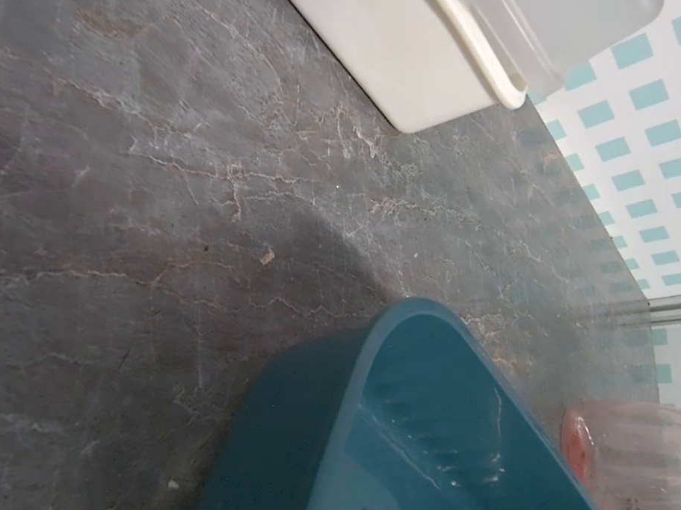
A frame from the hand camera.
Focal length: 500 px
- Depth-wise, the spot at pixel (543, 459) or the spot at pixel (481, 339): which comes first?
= spot at pixel (543, 459)
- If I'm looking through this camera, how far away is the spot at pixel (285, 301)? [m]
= 0.211
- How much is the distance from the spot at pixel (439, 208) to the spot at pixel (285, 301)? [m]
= 0.159
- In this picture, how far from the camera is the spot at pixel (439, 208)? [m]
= 0.336
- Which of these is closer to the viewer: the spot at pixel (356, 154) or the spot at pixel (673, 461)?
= spot at pixel (356, 154)
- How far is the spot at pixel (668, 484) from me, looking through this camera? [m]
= 0.383
